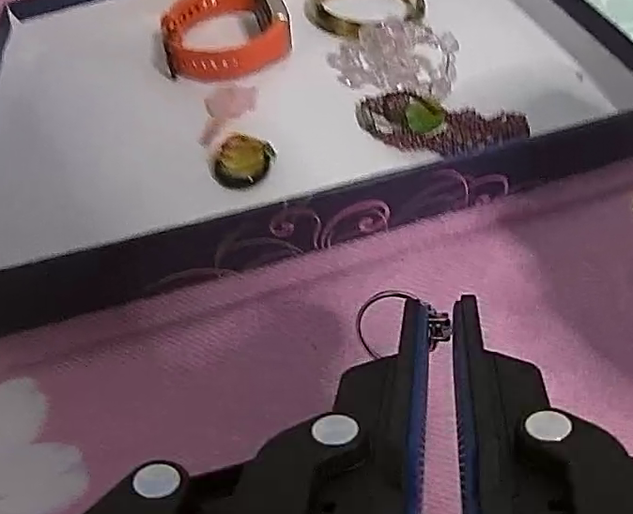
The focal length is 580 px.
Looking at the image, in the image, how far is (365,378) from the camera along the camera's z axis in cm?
10.0

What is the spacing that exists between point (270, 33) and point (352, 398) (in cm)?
19.7

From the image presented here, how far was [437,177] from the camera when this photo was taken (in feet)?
0.62

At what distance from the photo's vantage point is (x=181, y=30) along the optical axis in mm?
274

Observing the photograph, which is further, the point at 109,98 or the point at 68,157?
the point at 109,98

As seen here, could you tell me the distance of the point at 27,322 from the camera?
0.589 ft

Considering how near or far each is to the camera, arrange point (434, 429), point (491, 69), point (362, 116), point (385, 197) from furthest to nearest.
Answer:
point (491, 69)
point (362, 116)
point (385, 197)
point (434, 429)

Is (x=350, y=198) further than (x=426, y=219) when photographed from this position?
No

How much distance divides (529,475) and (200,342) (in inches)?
4.94

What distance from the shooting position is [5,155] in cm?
22.3

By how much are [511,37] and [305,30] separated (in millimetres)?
111

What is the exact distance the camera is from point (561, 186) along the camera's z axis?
0.22 m

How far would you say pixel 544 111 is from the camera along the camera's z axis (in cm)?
24.4

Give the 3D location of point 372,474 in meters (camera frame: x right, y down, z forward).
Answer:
(0.007, 0.032, 0.080)

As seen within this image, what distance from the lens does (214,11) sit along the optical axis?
28.4 centimetres

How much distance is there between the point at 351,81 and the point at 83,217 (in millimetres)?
132

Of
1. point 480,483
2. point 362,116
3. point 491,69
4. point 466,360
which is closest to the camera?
point 480,483

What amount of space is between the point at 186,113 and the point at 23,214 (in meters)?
0.08

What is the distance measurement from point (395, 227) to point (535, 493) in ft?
0.46

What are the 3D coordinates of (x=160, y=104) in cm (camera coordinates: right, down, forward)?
(-7.2, -6.5, 24.7)

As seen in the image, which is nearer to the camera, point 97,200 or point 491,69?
point 97,200

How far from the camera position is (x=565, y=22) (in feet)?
0.89

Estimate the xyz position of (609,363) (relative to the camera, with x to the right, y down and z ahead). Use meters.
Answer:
(0.093, 0.038, 0.169)
